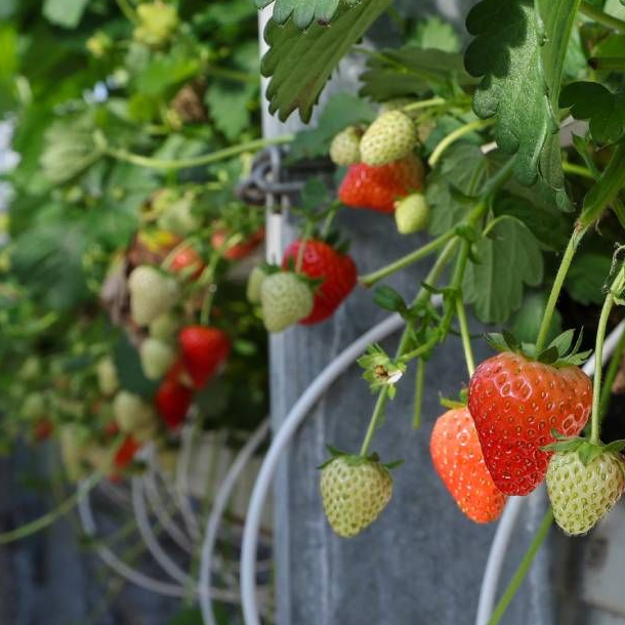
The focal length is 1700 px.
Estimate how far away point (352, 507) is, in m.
0.54
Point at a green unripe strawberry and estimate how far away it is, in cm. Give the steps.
Position in the image: (583, 483)
Opposite edges: (571, 535), (593, 445)
Apparent size = √((593 - 571)² + (535 - 445)²) = 93 px
True size ≈ 2.4 cm
Depth = focal length · true size / apparent size = 1700 · 2.4 / 93 = 43.9 cm
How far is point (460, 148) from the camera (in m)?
0.59
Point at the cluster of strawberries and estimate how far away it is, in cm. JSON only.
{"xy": [571, 464], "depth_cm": 44.7}
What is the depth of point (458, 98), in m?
0.61
